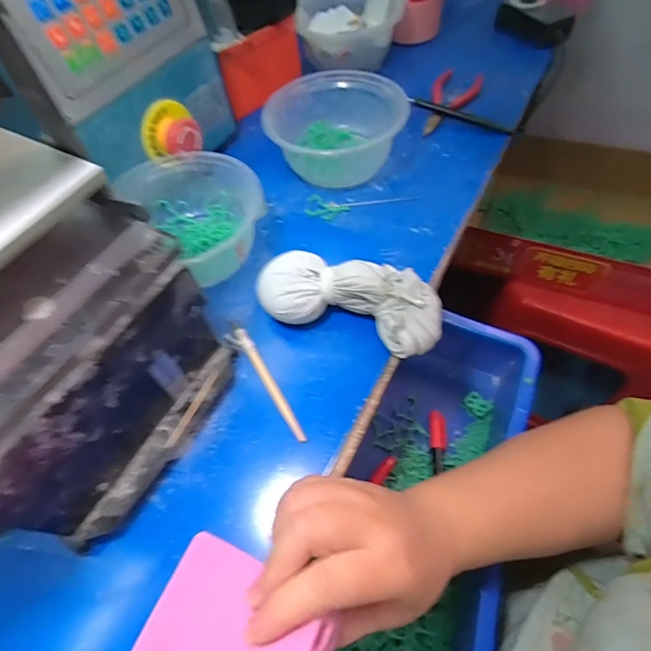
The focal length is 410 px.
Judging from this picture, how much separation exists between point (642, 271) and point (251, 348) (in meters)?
0.562

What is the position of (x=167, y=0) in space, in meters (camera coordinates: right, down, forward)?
(-0.130, -0.268, 0.334)

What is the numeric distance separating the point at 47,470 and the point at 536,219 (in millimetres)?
763

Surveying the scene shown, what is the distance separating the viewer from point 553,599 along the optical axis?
30.8cm

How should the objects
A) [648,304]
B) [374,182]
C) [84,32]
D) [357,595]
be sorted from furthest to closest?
[648,304]
[374,182]
[84,32]
[357,595]

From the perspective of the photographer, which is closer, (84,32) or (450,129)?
(84,32)

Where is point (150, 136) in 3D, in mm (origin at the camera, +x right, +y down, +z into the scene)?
(-156, -169, 363)

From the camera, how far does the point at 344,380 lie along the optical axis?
0.302 m

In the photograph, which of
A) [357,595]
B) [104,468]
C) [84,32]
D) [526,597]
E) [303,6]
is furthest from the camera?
[303,6]

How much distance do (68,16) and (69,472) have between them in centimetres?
30.3

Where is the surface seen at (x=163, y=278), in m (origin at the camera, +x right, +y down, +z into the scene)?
(-0.088, -0.025, 0.221)

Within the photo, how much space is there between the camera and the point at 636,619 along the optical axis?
210 millimetres

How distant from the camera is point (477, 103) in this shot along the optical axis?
19.21 inches

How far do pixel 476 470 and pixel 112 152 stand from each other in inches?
15.04

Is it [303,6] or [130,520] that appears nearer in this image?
[130,520]

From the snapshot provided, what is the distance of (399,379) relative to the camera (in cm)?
43.6

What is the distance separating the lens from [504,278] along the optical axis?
26.31 inches

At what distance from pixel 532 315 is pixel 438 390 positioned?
0.322m

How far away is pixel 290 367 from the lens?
315mm

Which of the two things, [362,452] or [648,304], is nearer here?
[362,452]

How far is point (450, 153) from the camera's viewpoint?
0.429 meters

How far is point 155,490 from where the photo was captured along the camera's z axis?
0.886 ft

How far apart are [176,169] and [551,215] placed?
0.609 metres
